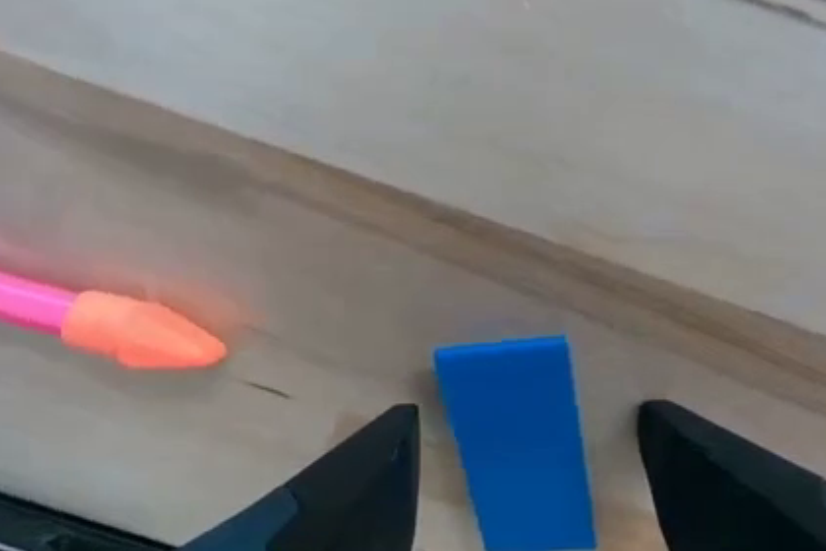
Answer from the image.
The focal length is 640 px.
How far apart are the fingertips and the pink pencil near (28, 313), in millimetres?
81mm
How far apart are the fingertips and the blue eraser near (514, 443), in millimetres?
12mm
